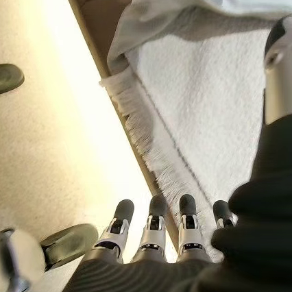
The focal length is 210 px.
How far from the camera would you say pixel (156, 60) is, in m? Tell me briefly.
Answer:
0.324 m.
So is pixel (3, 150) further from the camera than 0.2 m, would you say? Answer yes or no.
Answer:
Yes.
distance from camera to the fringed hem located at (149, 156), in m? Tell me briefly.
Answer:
Its depth is about 0.339 m.
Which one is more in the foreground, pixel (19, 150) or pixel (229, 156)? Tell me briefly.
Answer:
Pretty sure it's pixel (229, 156).
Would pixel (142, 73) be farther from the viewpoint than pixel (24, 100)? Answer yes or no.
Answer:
No.
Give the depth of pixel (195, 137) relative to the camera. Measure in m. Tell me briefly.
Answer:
About 0.300 m from the camera.
